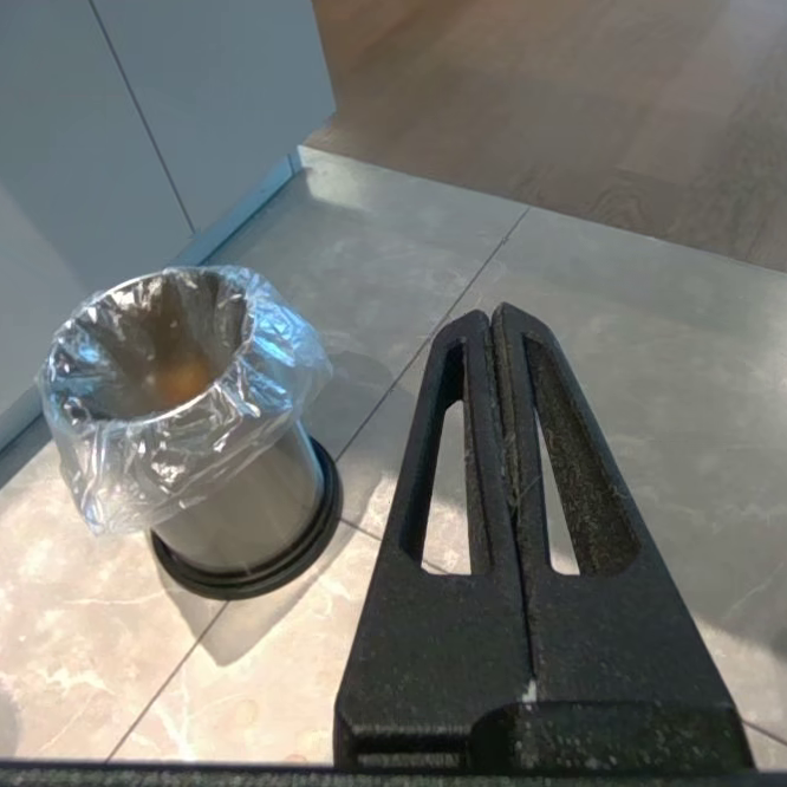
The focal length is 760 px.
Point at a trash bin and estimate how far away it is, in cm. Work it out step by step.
Position in the image: (183, 375)
Edges: (151, 274), (249, 594)
Size in the image = √((249 - 151)² + (594 - 274)²) = 335 px
Actual size ≈ 34.9 cm
Distance = focal length × actual size / size in the image = 760 × 34.9 / 335 = 79.2 cm
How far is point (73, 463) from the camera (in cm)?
59.6
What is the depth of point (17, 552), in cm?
89.3
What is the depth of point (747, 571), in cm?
76.0
